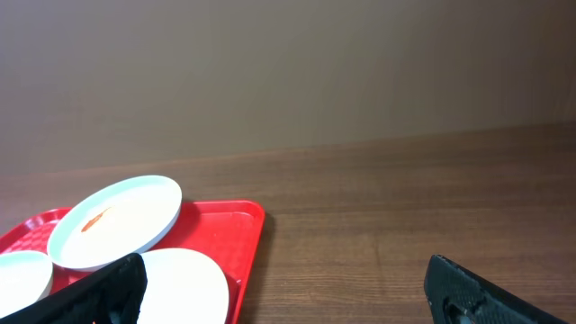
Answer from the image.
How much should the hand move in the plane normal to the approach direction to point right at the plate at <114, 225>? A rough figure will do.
Go 26 cm left and 20 cm down.
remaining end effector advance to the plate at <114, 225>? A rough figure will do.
28 cm or so.
